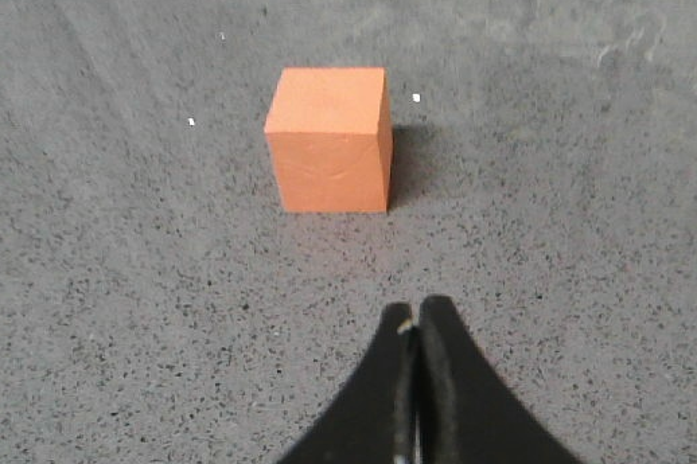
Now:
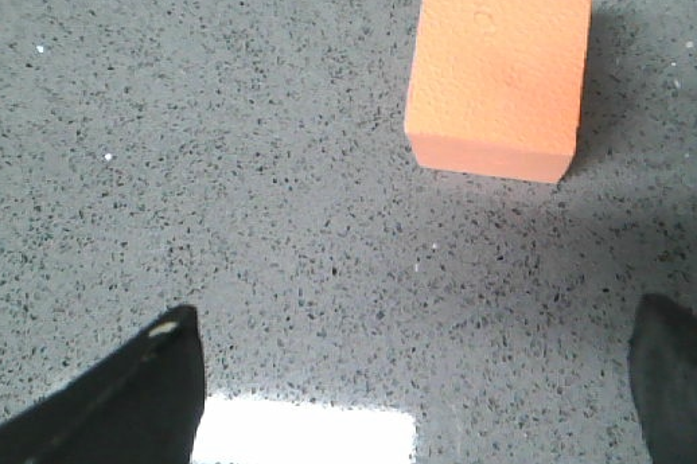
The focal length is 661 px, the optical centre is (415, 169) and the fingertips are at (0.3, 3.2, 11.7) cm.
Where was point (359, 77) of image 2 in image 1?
[243, 169]
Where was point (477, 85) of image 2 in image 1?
[314, 108]
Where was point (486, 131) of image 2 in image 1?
[320, 126]
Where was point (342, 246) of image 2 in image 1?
[218, 266]
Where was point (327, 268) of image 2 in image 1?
[204, 281]
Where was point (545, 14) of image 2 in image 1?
[358, 77]
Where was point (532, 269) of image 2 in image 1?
[370, 263]
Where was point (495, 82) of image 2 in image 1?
[326, 106]
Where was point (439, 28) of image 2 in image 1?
[291, 87]
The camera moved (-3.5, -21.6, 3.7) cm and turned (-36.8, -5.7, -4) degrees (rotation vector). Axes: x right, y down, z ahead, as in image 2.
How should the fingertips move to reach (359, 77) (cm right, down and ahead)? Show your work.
In image 1: (243, 169)
Lens distortion: small
Without the rotation = (243, 169) rotated by (36.8, 5.7, 4) degrees = (298, -333)
Shift in y = -333 - 77 = -410 px
Pixels from centre = -333 - 169 = -502 px
Depth = (focal length * move down - pixels from centre * move ahead) / shift = (661 * (-21.6) - (-502) * 3.7) / (-410) = (-14277.6 - (-1857.4)) / (-410) = -12420.2 / (-410) = 30.3 cm
Right of the camera = (x - centre x) * depth / focal length = (359 - 415) * 30.3 / 661 = -2.6 cm
Down from the camera = (y - centre y) * depth / focal length = (77 - 169) * 30.3 / 661 = -4.2 cm
Offset = (right, down, depth) - fingertips = (-2.6, -4.2, 30.3) - (0.3, 3.2, 11.7) = (-2.9, -7.4, 18.6) cm
Between the fingers? no
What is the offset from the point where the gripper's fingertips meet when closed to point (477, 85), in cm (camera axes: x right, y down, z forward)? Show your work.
In image 1: (314, 108)
Lens distortion: small
Without the rotation = (314, 108) rotated by (36.8, 5.7, 4) degrees = (385, -431)
Shift in y = -431 - 85 = -516 px
Pixels from centre = -431 - 169 = -600 px
Depth = (focal length * move down - pixels from centre * move ahead) / shift = (661 * (-21.6) - (-600) * 3.7) / (-516) = (-14277.6 - (-2220)) / (-516) = -12057.6 / (-516) = 23.4 cm
Right of the camera = (x - centre x) * depth / focal length = (477 - 415) * 23.4 / 661 = 2.2 cm
Down from the camera = (y - centre y) * depth / focal length = (85 - 169) * 23.4 / 661 = -3.0 cm
Offset = (right, down, depth) - fingertips = (2.2, -3.0, 23.4) - (0.3, 3.2, 11.7) = (1.9, -6.2, 11.7) cm
Between the fingers? no
